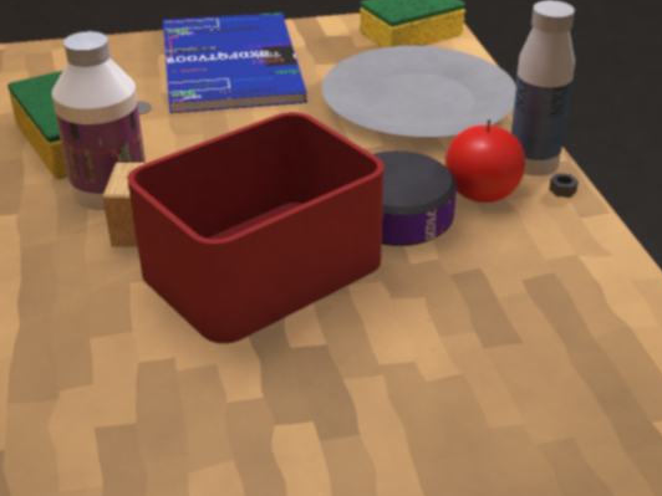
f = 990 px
The distance between the camera and the sponge at pixel <412, 18> comes out to 96.6 cm.
A straight line from the bin at pixel <243, 197> to the bottle at pixel <544, 87> would be 24.3 cm long.
The depth of the bin at pixel <243, 197> is 72.8 cm.
Between the can at pixel <416, 198> and the point at <367, 103>, the one lying at greater depth is the point at <367, 103>.
Straight-line distance, the can at pixel <416, 198> to the point at <103, 282>: 22.6 cm.
